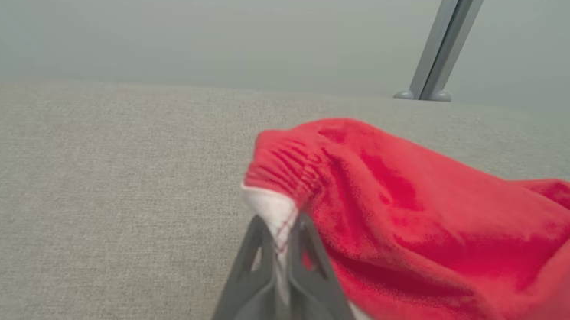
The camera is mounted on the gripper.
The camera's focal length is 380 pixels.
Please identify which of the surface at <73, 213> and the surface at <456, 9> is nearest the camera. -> surface at <73, 213>
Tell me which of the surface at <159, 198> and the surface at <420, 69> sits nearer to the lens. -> surface at <159, 198>
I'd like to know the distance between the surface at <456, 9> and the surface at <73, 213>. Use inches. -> 24.9
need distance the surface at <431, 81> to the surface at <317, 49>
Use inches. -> 9.0
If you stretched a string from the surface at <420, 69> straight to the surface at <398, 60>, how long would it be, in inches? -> 2.0
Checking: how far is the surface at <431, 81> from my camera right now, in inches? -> 27.3
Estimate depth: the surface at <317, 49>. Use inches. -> 24.3
